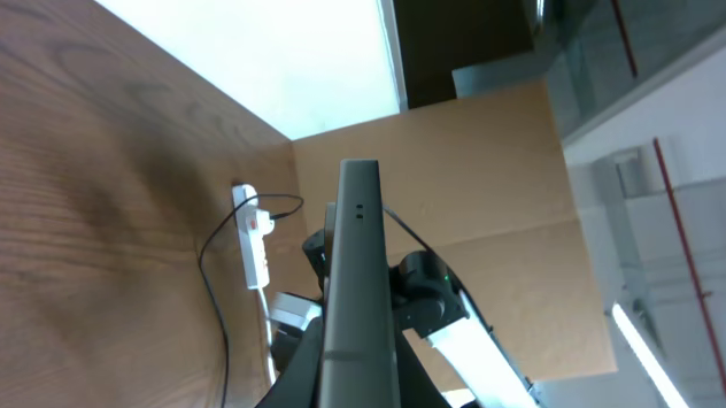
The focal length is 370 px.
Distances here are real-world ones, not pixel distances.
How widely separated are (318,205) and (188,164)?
1.917 ft

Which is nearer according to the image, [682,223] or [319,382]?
[319,382]

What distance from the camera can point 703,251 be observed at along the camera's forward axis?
2920 millimetres

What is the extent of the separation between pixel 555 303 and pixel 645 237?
277.3 centimetres

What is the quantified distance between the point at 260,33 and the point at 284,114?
37.8cm

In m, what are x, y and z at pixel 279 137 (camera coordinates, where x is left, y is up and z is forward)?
(0.252, 0.202, 1.133)

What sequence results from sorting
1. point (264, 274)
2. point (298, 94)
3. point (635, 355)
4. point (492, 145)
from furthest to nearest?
point (635, 355) > point (492, 145) > point (298, 94) > point (264, 274)

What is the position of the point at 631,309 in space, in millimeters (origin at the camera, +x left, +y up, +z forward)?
(-2412, -950, 3307)

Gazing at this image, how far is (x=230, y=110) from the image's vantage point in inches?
32.51

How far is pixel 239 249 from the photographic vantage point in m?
0.738

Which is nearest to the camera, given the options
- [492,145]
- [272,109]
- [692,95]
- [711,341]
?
[272,109]

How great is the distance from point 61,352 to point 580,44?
141.96 inches

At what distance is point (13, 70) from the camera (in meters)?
0.360

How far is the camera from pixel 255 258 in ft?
2.453

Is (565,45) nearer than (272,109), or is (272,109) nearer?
(272,109)

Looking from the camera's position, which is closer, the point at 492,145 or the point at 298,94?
the point at 298,94

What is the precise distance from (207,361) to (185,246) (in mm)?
178

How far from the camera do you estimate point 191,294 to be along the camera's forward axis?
559 millimetres

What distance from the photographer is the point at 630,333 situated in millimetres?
3188

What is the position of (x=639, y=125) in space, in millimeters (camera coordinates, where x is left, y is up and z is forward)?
(-2047, 580, 2730)

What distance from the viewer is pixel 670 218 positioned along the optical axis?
303.4cm

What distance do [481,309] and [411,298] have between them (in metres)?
0.756

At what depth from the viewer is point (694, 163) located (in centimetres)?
296.7
